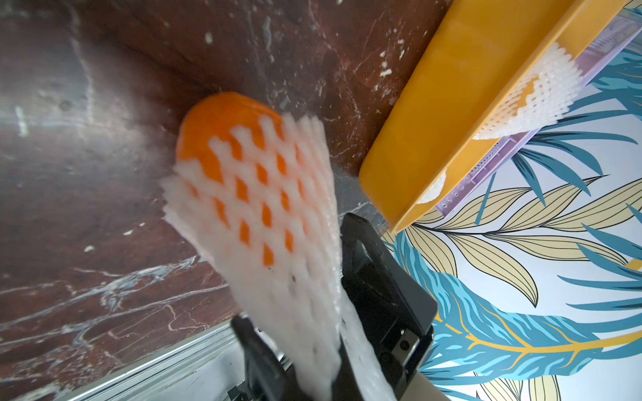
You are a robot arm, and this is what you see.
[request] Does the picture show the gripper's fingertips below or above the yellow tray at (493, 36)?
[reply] below
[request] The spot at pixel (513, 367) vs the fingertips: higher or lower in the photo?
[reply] lower
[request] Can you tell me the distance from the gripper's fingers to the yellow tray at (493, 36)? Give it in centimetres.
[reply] 17.0 cm
